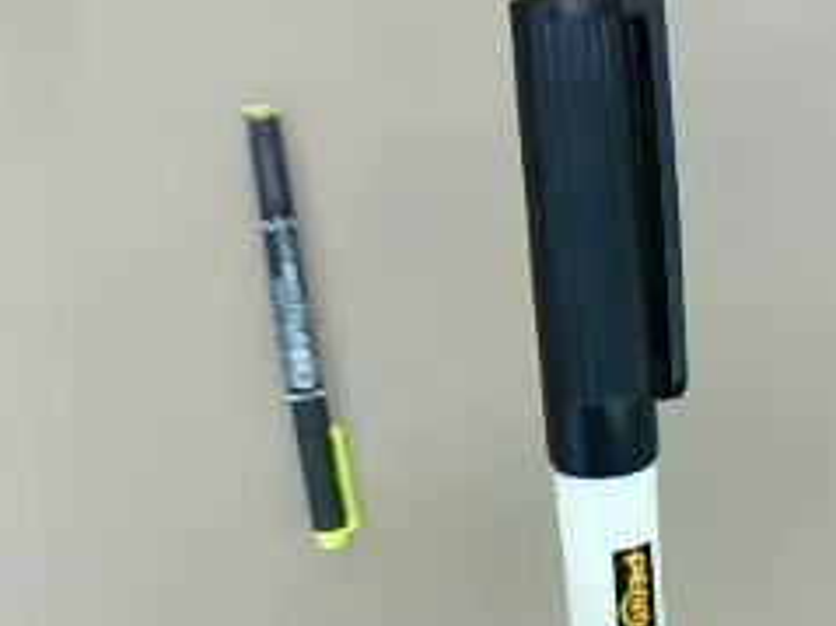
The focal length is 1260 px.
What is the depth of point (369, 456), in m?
0.389
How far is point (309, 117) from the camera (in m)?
0.362
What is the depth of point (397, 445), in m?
0.388
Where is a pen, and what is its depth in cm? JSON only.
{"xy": [327, 477], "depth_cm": 38.6}
